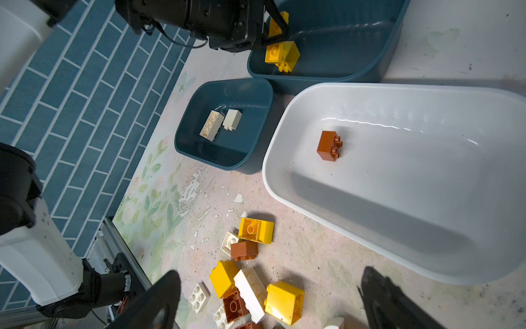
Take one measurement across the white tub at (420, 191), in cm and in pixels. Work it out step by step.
Physical span ≈ 17.0 cm
Opposite edges: (392, 259), (399, 84)
Apparent span = √((399 − 392)² + (259 − 84)²) = 175 px
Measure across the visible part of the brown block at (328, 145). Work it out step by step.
Physical span ≈ 2.7 cm
Opposite edges: (319, 142), (338, 148)
Apparent span = √((338 − 319)² + (148 − 142)²) = 20 px
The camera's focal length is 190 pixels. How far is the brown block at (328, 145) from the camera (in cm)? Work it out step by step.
Depth = focal length × physical span ÷ apparent span = 190 × 2.7 ÷ 20 = 25.6 cm
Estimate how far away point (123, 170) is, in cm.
66.4
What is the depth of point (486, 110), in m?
0.174
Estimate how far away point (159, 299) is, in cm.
8.0
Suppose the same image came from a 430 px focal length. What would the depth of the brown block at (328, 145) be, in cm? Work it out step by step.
Depth = focal length × physical span ÷ apparent span = 430 × 2.7 ÷ 20 = 58.0 cm
